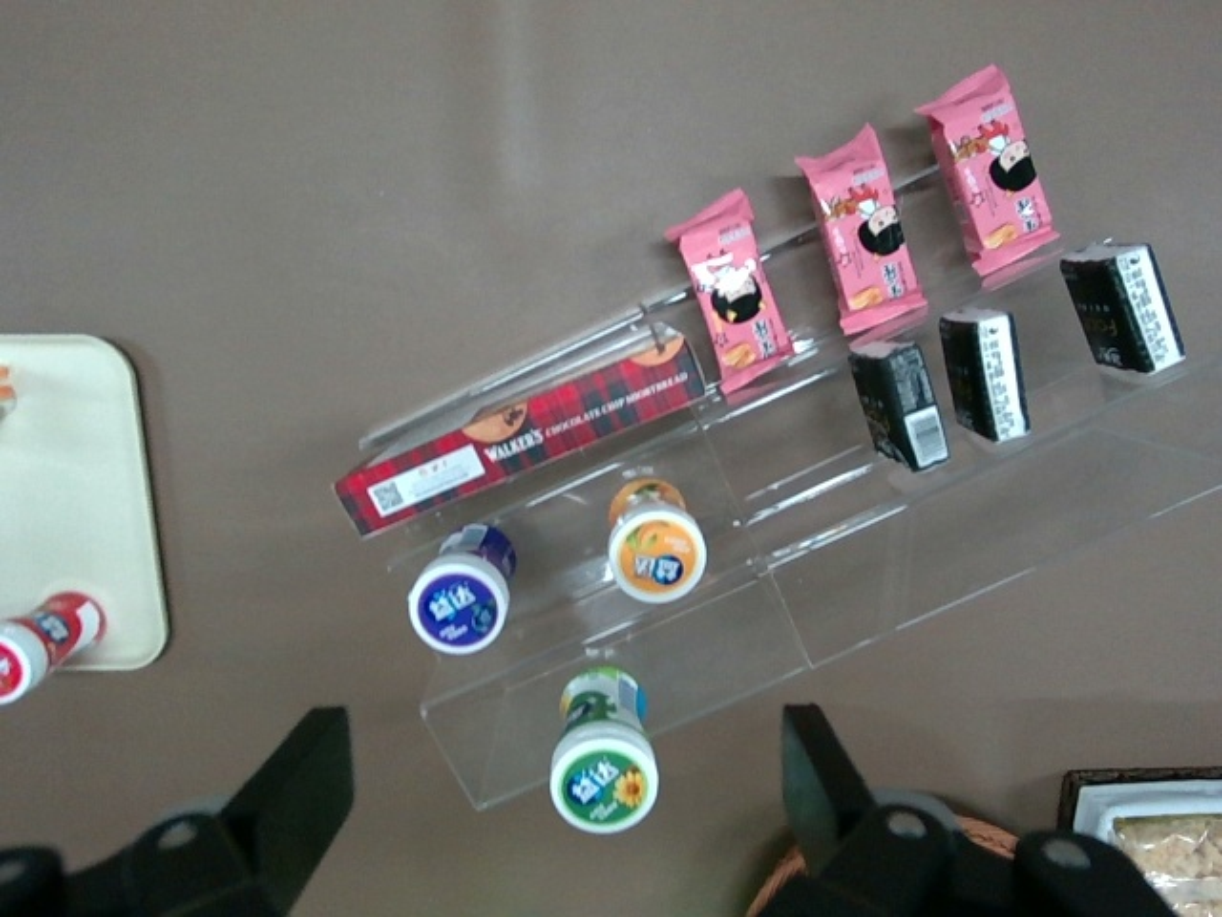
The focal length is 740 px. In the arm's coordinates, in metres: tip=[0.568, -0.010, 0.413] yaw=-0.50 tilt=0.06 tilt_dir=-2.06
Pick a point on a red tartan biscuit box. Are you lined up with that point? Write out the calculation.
Red tartan biscuit box: pixel (516, 436)
Going straight down, the gripper lands at: (608, 426)
Offset right in the image ≈ -0.055 m
Offset up in the image ≈ 0.012 m
Image right, in the arm's axes = (cos(yaw), sin(yaw)) = (cos(-0.50), sin(-0.50)) = (0.878, -0.479)
Image up, in the arm's axes = (-sin(yaw), cos(yaw)) = (0.479, 0.878)
Move = offset right × image right + offset up × image up = -0.055 × (0.878, -0.479) + 0.012 × (0.479, 0.878) = (-0.043, 0.037) m
Goal = tip + move = (0.568, -0.010) + (-0.043, 0.037) = (0.525, 0.027) m
Distance to move = √((-0.043)² + 0.037²) = 0.057 m
Lined up (within 0.02 m)? 0.057 ≥ 0.02, so no
